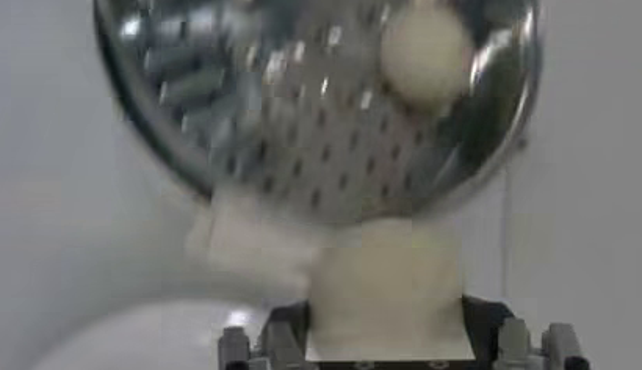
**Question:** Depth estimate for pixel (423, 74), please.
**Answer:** Judging by eye, pixel (423, 74) is 363 mm from the camera.

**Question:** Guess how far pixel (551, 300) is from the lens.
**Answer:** Relative to the camera, pixel (551, 300) sits at a depth of 537 mm.

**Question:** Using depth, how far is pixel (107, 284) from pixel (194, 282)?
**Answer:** A string stretched from pixel (107, 284) to pixel (194, 282) would measure 71 mm.

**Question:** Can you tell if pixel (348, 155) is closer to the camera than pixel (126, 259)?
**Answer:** Yes

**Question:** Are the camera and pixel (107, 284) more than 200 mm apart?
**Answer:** Yes

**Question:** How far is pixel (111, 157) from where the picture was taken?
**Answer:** Looking through the camera, pixel (111, 157) is about 463 mm away.

